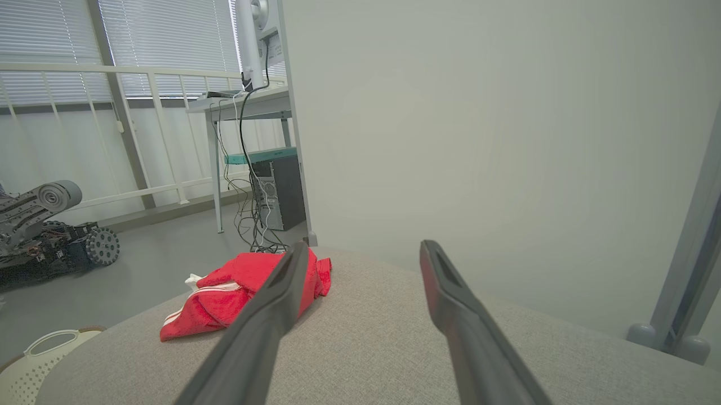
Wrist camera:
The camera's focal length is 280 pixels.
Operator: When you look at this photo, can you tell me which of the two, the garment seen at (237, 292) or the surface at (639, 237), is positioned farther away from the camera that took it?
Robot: The surface at (639, 237)
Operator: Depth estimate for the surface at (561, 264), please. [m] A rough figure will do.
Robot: 0.55 m
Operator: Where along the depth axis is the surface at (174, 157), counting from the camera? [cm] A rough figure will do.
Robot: 237 cm
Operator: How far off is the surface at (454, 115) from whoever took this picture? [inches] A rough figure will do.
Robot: 24 in
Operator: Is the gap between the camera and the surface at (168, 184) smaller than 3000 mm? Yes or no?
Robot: Yes
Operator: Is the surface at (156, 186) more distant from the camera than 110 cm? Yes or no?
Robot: Yes
